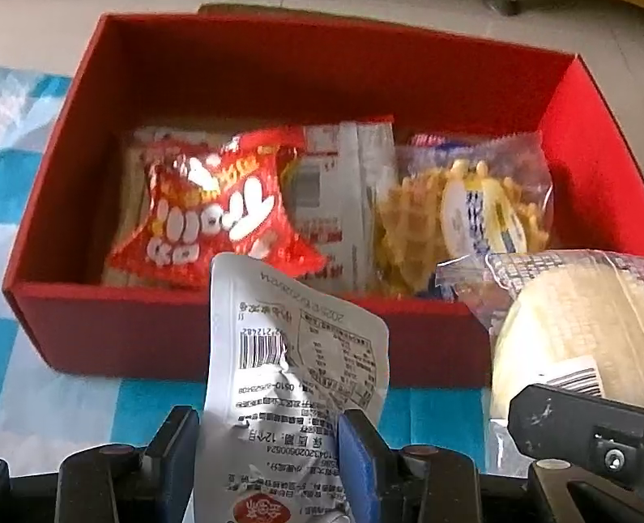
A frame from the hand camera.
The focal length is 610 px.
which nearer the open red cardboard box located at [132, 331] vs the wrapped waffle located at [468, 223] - the open red cardboard box
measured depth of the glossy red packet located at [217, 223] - 236 mm
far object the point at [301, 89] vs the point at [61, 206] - the point at [301, 89]
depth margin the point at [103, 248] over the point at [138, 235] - 56 mm
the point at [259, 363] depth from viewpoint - 148 mm
